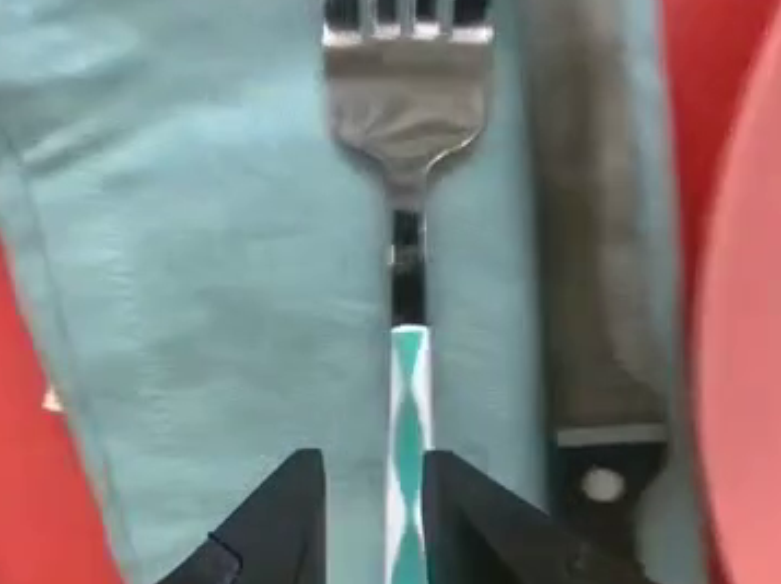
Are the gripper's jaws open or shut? The gripper's jaws are open.
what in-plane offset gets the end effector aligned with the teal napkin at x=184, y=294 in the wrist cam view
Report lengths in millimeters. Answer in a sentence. The alignment correction needed for the teal napkin at x=184, y=294 in the gripper's own frame is 36 mm to the left and 21 mm up.
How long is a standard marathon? About 42.2 kilometres
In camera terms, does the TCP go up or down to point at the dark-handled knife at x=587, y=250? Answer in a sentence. To aim directly at the dark-handled knife at x=587, y=250, the end effector must shift, in its own camera frame, up.
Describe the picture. A fork and a dark-handled knife lie on a teal napkin over a red surface, with a pink rounded object at the right and two dark gripper fingers at the bottom.
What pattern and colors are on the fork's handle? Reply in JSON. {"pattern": "diamonds", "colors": ["green", "white"]}
